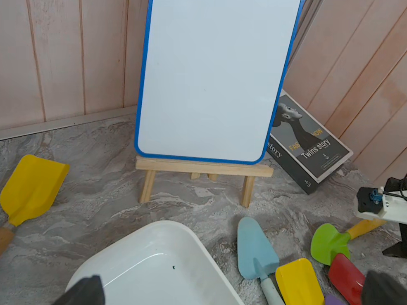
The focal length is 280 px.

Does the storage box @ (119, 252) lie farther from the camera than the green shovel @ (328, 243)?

no

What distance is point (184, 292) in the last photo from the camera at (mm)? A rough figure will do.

399

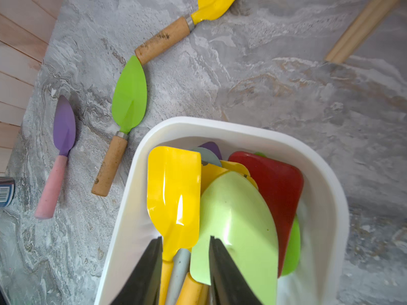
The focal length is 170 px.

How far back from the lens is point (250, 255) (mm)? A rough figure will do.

135

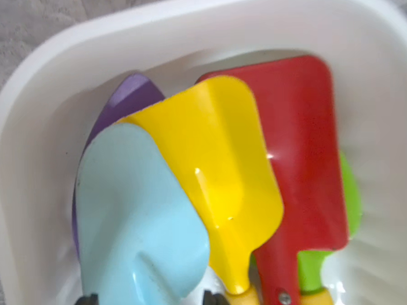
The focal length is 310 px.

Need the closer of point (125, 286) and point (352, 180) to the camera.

point (125, 286)

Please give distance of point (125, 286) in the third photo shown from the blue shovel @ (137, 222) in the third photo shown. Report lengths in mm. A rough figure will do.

25

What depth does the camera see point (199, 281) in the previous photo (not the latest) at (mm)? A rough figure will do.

154

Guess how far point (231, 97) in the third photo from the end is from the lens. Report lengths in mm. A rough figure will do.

407

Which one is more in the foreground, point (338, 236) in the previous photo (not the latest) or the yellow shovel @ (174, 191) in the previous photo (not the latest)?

point (338, 236) in the previous photo (not the latest)

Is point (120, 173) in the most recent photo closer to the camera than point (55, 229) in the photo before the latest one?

yes

